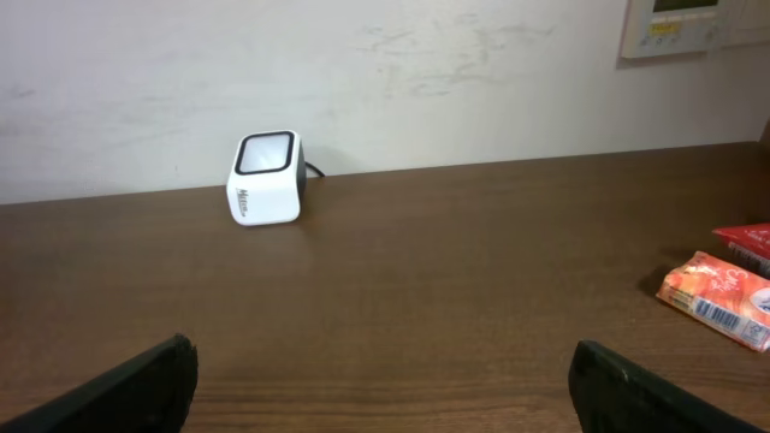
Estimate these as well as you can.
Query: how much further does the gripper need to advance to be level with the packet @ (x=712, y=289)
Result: Approximately 0.18 m
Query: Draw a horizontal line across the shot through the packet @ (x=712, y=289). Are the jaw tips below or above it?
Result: Below
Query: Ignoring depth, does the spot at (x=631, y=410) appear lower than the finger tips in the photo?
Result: Yes
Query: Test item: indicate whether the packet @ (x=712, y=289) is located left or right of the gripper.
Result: Right
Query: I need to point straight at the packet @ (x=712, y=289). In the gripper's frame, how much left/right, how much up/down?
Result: Right by 0.26 m, down by 0.11 m
